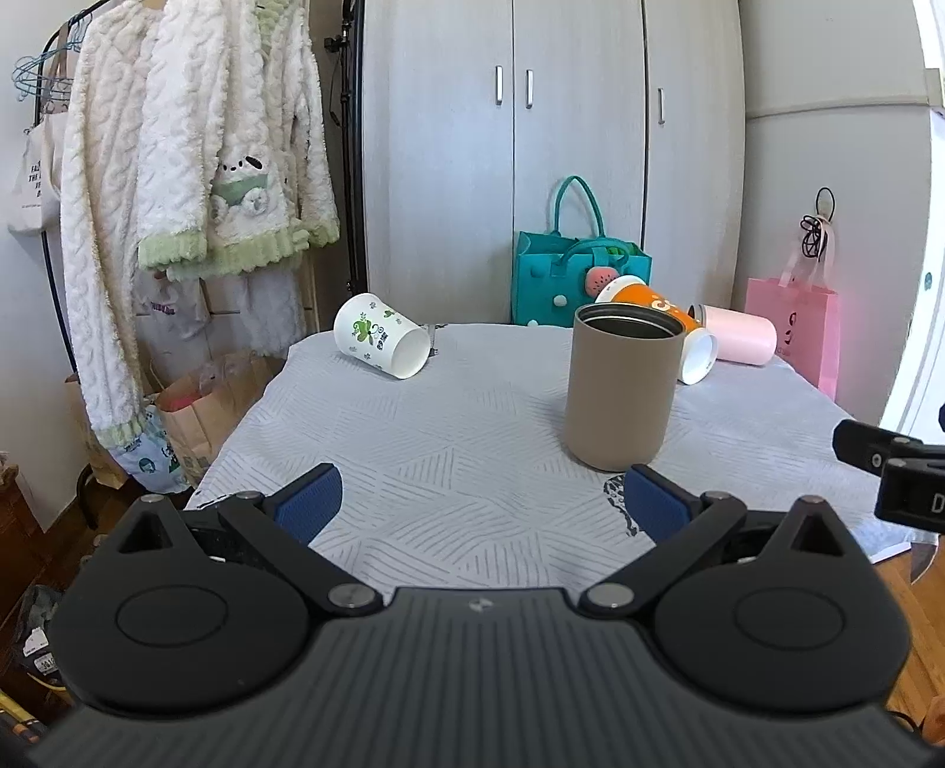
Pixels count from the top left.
Is the orange paper cup at (x=697, y=352) farther from the camera than the table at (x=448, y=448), or is it the other way around?
The orange paper cup
What is the longest measurement of the tan cup at (x=621, y=389) (metres)?
0.116 metres
Tell me which of the pink cup at (x=740, y=333) and the tan cup at (x=621, y=389) sits nearer to the lens.
The tan cup
What's the length of the vector from the tan cup at (x=621, y=389) to the table (metres)?
0.128 metres
